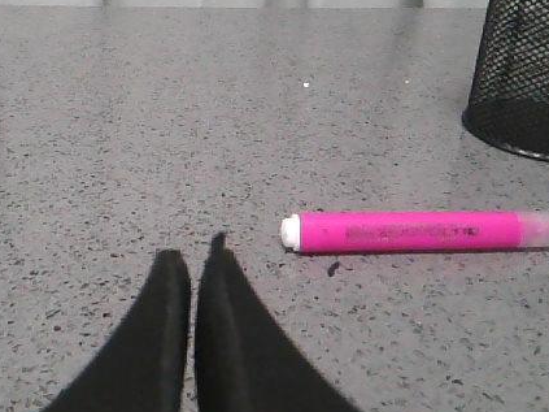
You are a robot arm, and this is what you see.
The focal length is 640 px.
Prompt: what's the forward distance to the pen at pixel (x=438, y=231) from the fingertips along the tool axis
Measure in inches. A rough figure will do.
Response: Still 5 in.

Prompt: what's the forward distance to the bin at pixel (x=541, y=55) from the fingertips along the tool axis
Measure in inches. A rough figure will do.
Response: Still 9 in.

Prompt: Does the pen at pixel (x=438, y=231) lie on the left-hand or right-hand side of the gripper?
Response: Should be right.

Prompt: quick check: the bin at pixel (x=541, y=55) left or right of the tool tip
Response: Easy: right.

